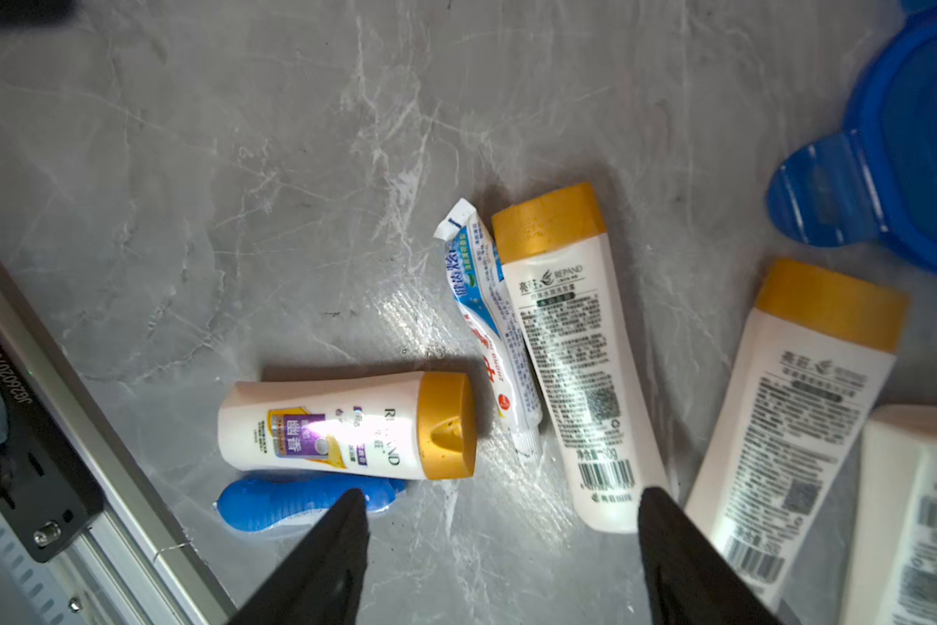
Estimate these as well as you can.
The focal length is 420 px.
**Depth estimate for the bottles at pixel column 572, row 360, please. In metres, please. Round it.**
About 0.15 metres from the camera.

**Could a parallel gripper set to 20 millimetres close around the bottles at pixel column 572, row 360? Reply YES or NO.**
NO

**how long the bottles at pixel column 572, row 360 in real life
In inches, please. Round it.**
5 inches end to end.

